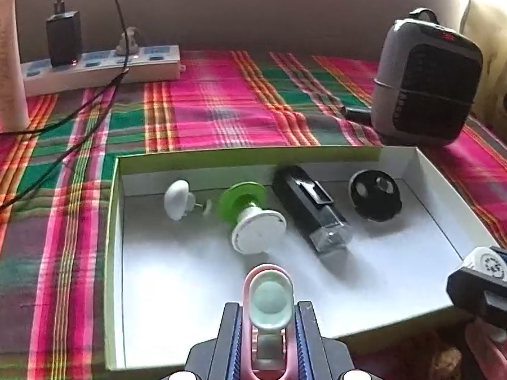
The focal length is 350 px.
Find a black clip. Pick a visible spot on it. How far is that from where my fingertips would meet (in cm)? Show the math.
Where the fingertips would meet: at (266, 314), depth ≈ 13.1 cm
Black clip: at (312, 208), depth ≈ 22.2 cm
Forward = object depth − fingertip depth = 22.2 − 13.1 = 9.1 cm
Right of the fingertips ≈ 3.0 cm
Down from the fingertips ≈ -4.5 cm
Straight-line distance = √(forward² + right² + down²) = √(9.1² + 3.0² + (-4.5)²) = 10.6 cm
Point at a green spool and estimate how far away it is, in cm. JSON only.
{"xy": [248, 208], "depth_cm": 20.3}
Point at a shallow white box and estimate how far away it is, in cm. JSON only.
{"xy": [414, 166], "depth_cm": 28.1}
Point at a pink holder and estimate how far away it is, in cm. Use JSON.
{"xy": [267, 332], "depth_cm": 10.5}
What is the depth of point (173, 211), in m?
0.21
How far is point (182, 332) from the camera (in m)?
0.17
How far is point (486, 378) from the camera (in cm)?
16.8
